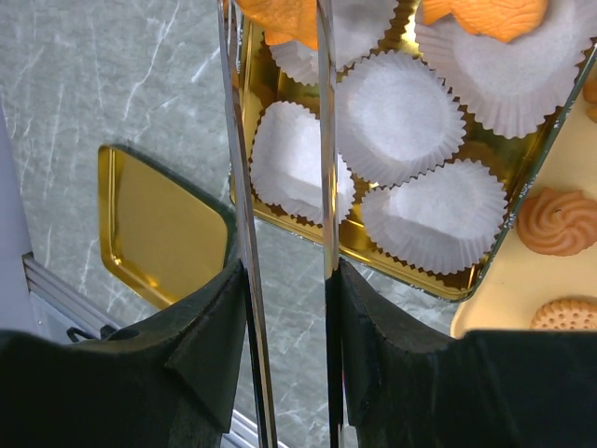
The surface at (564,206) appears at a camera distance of 7.8 in.
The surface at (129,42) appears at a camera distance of 12.6 in.
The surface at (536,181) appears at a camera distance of 8.2 in.
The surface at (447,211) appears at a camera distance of 8.9 in.
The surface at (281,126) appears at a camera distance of 10.3 in.
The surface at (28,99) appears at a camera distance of 16.8 in.
